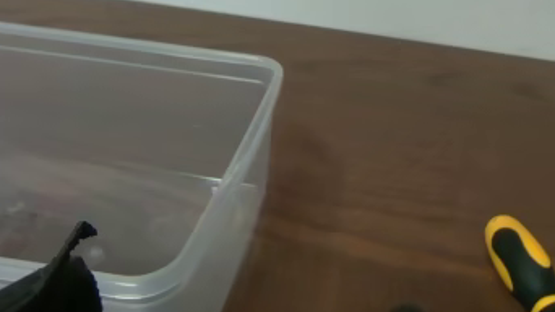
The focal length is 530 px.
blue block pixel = Not found.
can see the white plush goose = NO.
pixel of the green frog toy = No green frog toy in view.
yellow-and-black screwdriver visible = YES.
